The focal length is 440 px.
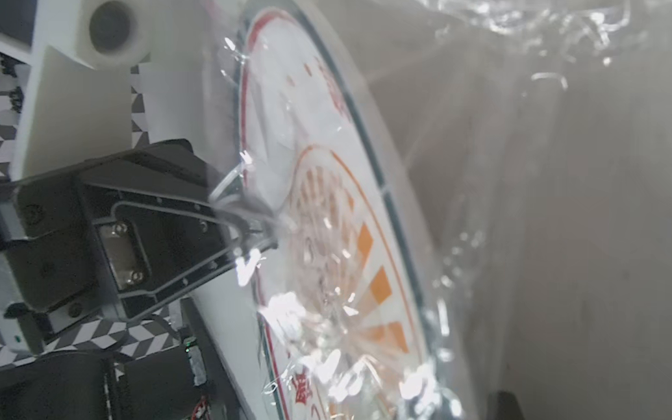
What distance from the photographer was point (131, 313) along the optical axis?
206 mm

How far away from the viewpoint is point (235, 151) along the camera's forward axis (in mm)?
174

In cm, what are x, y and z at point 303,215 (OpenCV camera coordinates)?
(-0.8, 0.1, 13.4)

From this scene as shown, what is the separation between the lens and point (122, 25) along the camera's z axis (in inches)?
7.64

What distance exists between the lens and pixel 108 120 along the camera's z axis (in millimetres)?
214

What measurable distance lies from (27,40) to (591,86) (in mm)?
220

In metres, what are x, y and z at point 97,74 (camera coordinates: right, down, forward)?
(-0.101, -0.056, 0.204)

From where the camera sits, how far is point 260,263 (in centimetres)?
17.5

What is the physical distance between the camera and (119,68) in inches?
7.87

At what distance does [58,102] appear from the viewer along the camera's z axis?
19.9cm

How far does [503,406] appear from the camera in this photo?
0.082m

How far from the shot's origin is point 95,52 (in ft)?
0.619

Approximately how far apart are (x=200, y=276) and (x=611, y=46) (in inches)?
7.44

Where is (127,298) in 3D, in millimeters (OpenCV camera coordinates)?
(-84, 33, 205)

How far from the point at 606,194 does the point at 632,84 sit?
0.67 inches

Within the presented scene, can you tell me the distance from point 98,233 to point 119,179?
2.3 cm
